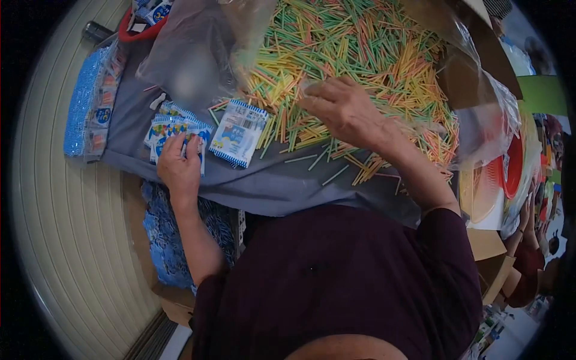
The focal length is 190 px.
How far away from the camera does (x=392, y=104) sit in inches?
12.19

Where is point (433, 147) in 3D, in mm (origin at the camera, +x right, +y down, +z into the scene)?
(318, -80, 330)

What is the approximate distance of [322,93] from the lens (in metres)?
0.224

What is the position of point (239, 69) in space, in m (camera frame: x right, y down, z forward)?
(-0.096, -0.196, 0.268)

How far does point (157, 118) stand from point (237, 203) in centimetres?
25.0

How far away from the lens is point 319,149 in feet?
1.103

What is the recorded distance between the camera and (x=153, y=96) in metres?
0.311

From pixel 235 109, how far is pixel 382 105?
0.281 m

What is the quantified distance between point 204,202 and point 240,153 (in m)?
0.294

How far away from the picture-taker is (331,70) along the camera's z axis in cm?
29.5

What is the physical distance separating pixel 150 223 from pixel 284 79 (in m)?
0.739

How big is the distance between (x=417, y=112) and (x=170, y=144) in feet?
1.588

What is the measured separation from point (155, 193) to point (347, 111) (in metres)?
0.732

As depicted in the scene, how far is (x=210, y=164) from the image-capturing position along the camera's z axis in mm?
338

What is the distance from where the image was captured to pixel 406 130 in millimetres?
316

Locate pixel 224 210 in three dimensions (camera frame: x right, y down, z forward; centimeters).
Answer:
(-20.7, 8.3, 51.4)

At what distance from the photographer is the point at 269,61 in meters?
0.278

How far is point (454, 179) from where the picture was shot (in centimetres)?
34.6
